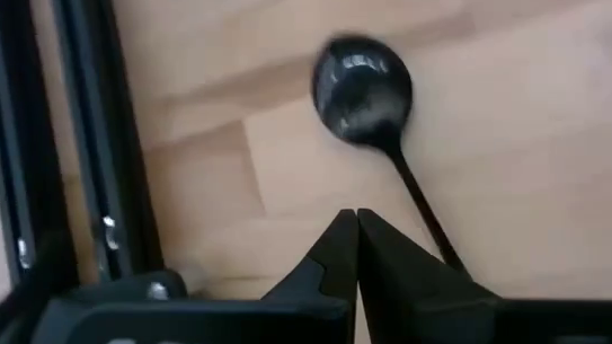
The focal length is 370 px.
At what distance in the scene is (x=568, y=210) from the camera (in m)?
0.132

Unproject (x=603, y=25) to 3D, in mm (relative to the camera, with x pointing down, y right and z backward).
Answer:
(-53, 108, -127)

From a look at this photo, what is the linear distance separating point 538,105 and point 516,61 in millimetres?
19

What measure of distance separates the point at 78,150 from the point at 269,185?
10.1 centimetres

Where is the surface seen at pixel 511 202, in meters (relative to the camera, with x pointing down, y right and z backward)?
(0.012, 0.079, -0.138)

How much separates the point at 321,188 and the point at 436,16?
86 millimetres

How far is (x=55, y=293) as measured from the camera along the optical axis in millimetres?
191

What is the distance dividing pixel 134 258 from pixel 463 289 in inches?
6.41

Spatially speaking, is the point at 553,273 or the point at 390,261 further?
the point at 553,273

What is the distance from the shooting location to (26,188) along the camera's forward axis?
0.197 metres

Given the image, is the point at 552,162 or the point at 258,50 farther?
the point at 258,50

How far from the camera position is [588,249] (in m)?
0.130

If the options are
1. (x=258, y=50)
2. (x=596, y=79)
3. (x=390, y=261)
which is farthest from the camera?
(x=258, y=50)

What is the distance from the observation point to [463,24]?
0.466 feet

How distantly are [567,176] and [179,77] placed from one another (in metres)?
0.178

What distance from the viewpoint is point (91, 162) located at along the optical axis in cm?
18.5

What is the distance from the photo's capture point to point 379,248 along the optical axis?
7.8 cm

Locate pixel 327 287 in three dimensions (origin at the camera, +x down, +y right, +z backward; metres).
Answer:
(0.020, 0.004, -0.062)

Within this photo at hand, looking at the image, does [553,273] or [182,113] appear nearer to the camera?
[553,273]

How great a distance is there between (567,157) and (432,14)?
7.6 centimetres

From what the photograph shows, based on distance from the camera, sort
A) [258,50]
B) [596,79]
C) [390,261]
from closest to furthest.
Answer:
[390,261] < [596,79] < [258,50]

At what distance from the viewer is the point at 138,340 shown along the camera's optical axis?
0.037 m

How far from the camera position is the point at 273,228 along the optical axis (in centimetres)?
17.2
